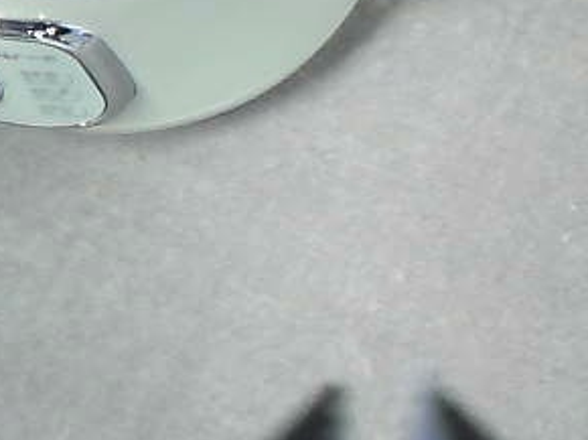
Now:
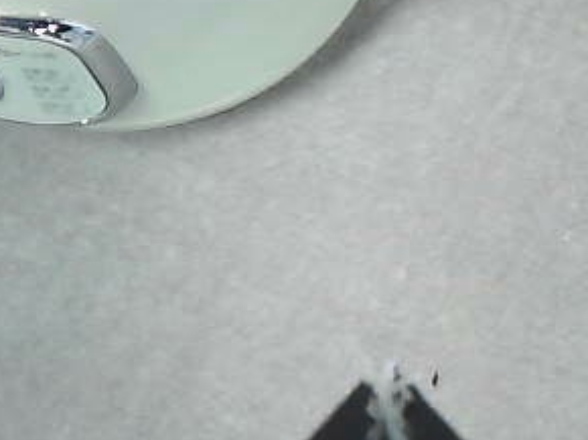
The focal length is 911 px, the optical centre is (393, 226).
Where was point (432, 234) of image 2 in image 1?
[431, 235]
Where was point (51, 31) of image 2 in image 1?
[50, 34]
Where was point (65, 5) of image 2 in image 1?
[65, 7]
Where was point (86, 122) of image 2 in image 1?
[85, 125]
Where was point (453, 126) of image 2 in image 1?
[451, 128]
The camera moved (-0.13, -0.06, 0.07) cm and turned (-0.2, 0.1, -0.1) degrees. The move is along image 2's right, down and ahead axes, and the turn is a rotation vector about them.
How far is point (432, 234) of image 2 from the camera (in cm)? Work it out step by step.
In image 1: (431, 235)
Lens distortion: small
Without the rotation = (431, 235) rotated by (0.2, -0.1, 0.1) degrees = (429, 232)
Disparity in x = 429 - 432 = -3 px, too small to triangulate
Depth: about 41.2 cm
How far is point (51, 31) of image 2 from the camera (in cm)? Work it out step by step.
In image 1: (50, 34)
Lens distortion: small
Without the rotation = (50, 34) rotated by (0.2, -0.1, 0.1) degrees = (48, 30)
Disparity in x = 48 - 51 = -3 px, too small to triangulate
Depth: about 30.5 cm
